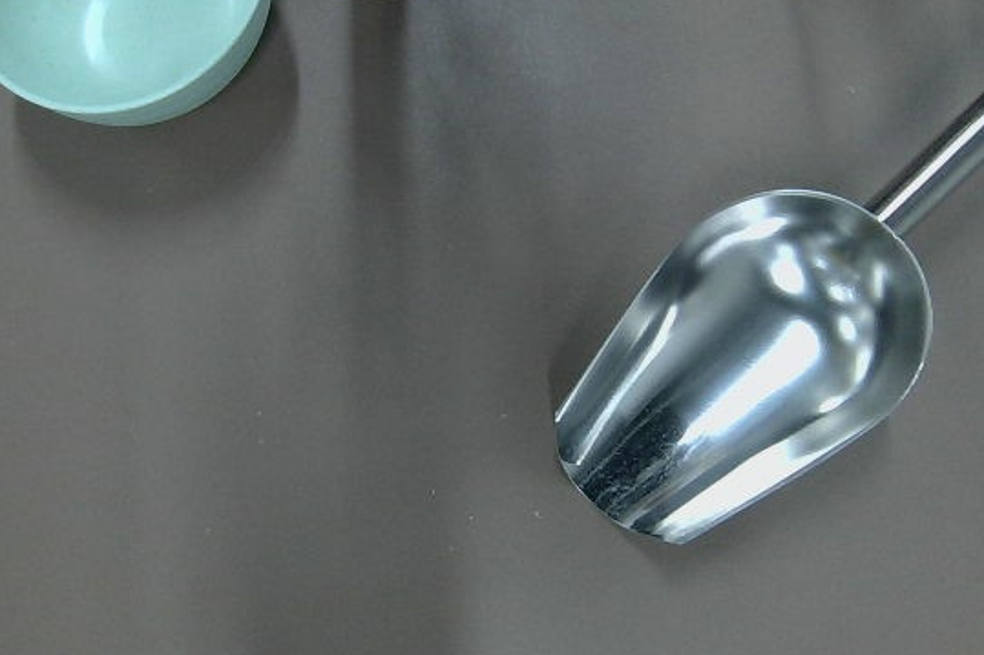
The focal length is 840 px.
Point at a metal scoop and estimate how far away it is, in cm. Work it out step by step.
Position in the image: (754, 367)
Endpoints: (730, 206), (868, 429)
Span in pixels = sqrt((868 - 730)^2 + (429 - 206)^2) = 262 px
True span ≈ 9.7 cm
Distance = focal length * true span / span in pixels = 840 * 9.7 / 262 = 31.1 cm
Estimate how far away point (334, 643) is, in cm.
35.2
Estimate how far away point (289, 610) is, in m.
0.36
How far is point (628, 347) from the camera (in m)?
0.33
